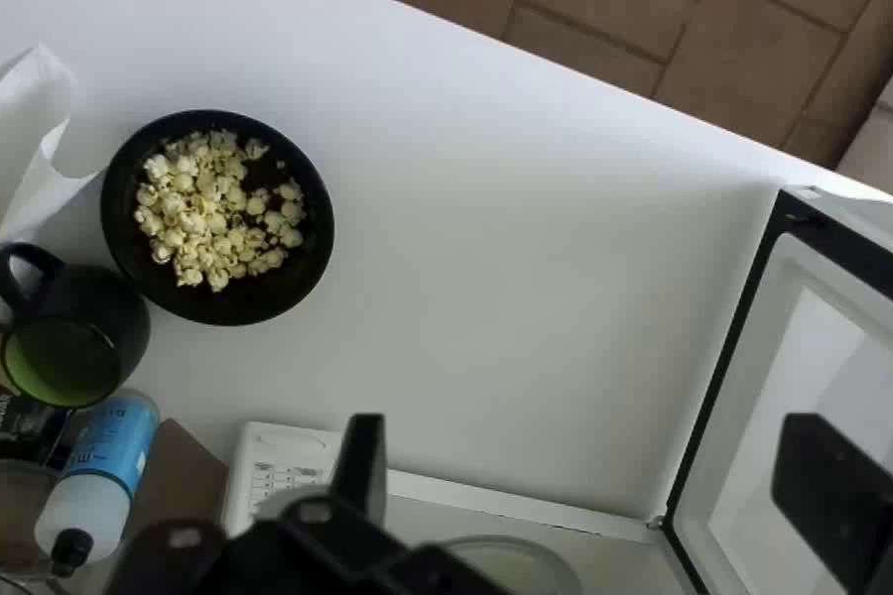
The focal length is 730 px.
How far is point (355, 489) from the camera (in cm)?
12.6
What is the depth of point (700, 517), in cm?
80.6
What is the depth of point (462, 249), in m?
0.684
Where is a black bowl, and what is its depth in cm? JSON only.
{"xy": [261, 296], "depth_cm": 64.8}
